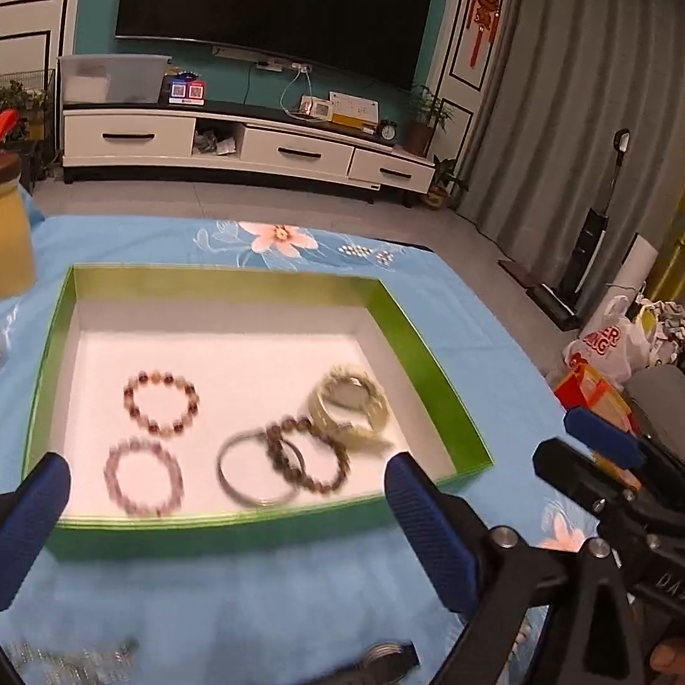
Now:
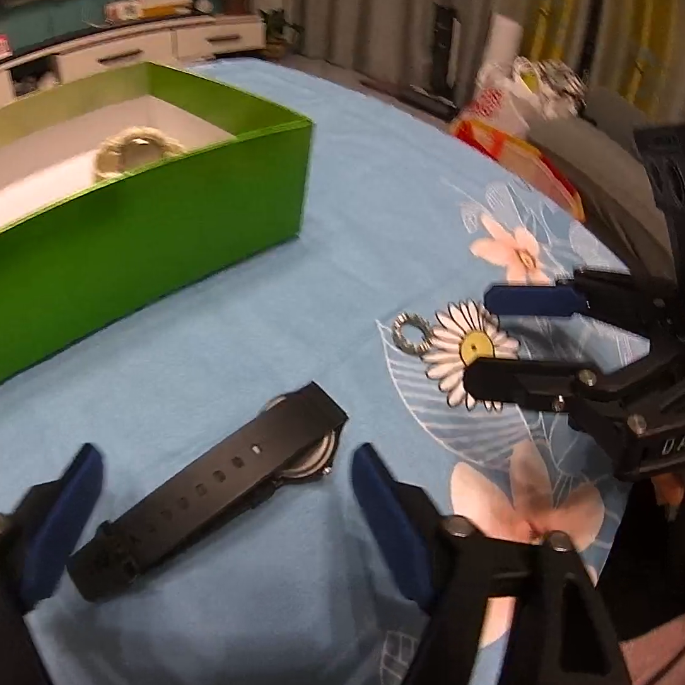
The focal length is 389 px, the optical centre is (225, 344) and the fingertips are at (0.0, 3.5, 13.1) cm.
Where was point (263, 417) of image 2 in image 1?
[377, 663]
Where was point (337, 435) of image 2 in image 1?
[408, 671]
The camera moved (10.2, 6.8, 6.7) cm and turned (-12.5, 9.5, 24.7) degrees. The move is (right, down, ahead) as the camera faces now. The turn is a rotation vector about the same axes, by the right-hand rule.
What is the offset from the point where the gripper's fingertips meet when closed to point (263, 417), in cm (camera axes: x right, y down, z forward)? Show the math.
In image 1: (377, 663)
Lens distortion: too large to triangulate
Depth by eye ≈ 12.4 cm
Right of the camera = (x − centre x) × depth / focal length = (263 − 225) × 12.4 / 389 = 1.2 cm
Down from the camera = (y − centre y) × depth / focal length = (417 − 344) × 12.4 / 389 = 2.3 cm
From the fingertips = (right, down, depth) − fingertips = (1.2, 2.3, 12.4) − (0.0, 3.5, 13.1) = (1.2, -1.2, -0.7) cm
Between the fingers? maybe
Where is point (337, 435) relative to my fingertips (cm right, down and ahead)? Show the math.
In image 1: (408, 671)
Lens distortion: too large to triangulate
Depth by eye ≈ 13.3 cm
Right of the camera ≈ 4.0 cm
Down from the camera ≈ 3.3 cm
From the fingertips = (right, down, depth) − fingertips = (4.0, 3.3, 13.3) − (0.0, 3.5, 13.1) = (4.0, -0.2, 0.2) cm
Between the fingers? maybe
